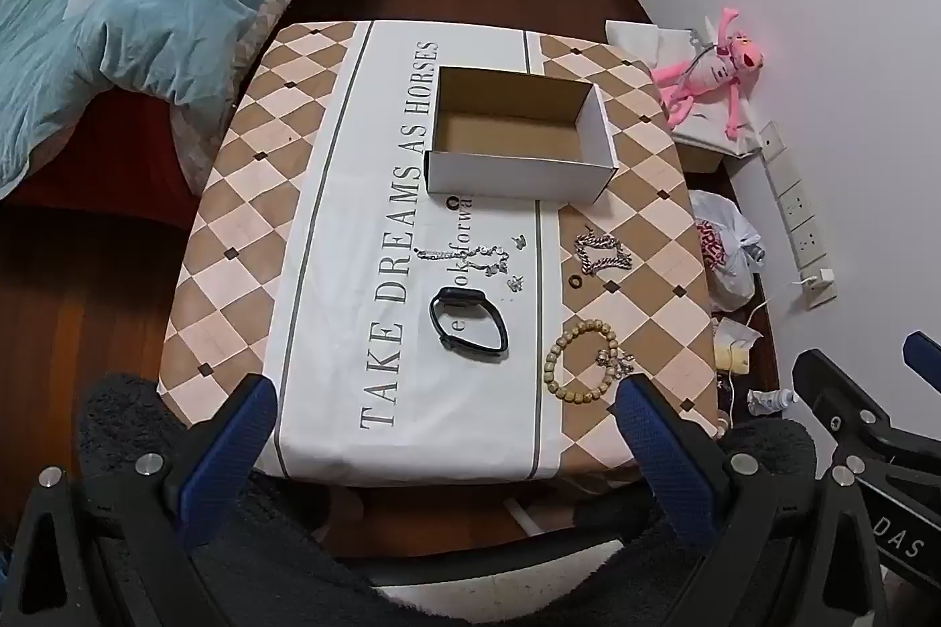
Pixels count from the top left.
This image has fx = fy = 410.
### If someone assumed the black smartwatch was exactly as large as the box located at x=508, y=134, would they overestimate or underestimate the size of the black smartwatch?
Overestimate

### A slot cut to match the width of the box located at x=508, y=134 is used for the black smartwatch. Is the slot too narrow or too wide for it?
Too wide

